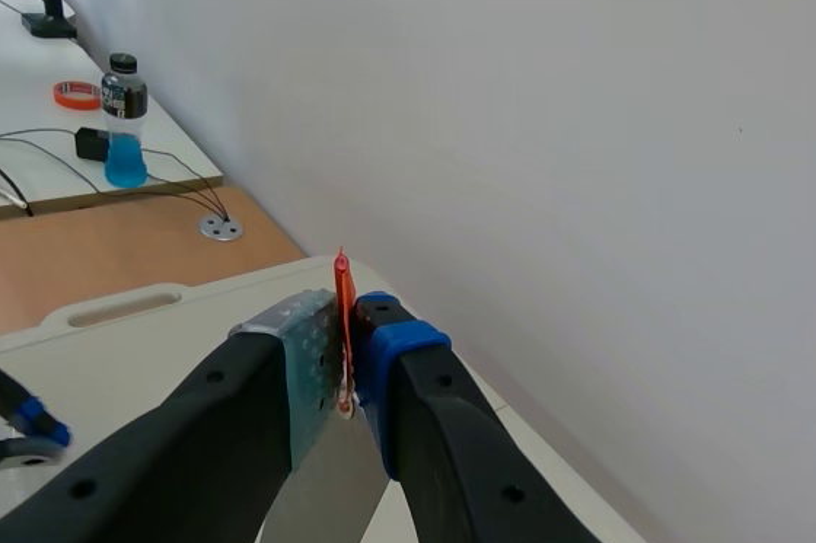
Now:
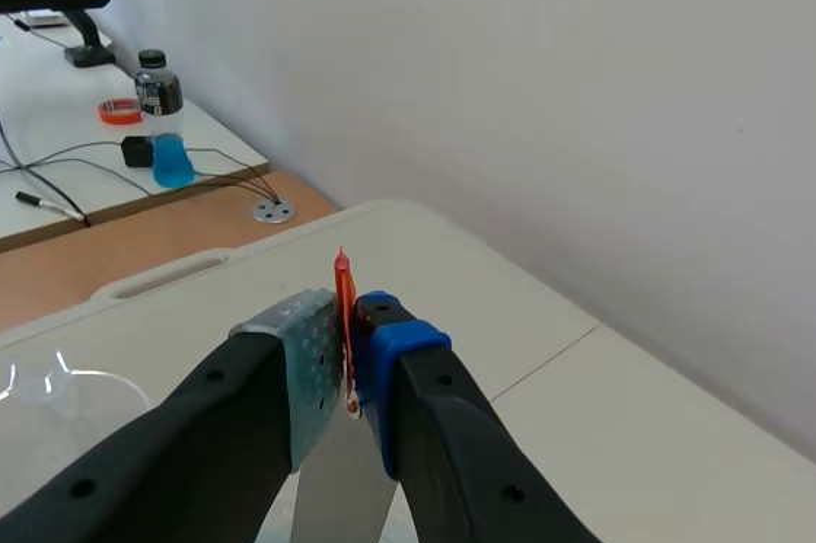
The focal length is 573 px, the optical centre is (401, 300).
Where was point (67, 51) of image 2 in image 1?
[25, 17]
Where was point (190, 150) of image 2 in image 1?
[145, 151]
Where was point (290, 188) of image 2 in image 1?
[240, 207]
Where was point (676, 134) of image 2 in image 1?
[592, 248]
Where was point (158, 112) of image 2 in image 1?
[121, 115]
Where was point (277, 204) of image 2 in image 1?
[226, 221]
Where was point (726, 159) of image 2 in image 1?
[628, 278]
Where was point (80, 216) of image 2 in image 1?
[23, 204]
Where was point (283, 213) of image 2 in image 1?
[230, 231]
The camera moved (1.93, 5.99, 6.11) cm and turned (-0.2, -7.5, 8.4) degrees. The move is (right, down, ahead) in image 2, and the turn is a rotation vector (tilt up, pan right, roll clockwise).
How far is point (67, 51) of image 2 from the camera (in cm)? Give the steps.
Same point in image 1: (25, 17)
Lens distortion: too large to triangulate
Depth ≈ 136.7 cm
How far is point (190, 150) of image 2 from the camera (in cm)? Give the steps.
Same point in image 1: (145, 151)
Lens distortion: small
Corrected for the turn = (145, 151) rotated by (0.2, 7.5, -8.4) degrees = (212, 188)
Shift in y = 188 - 150 = 38 px
Pixels from centre = 188 - 300 = -112 px
Depth = (focal length × move down - pixels from centre × move ahead) / shift = (573 × 5.99 - (-112) × 6.11) / 38 = (3432.27 - (-684.32)) / 38 = 4116.59 / 38 = 108.3 cm
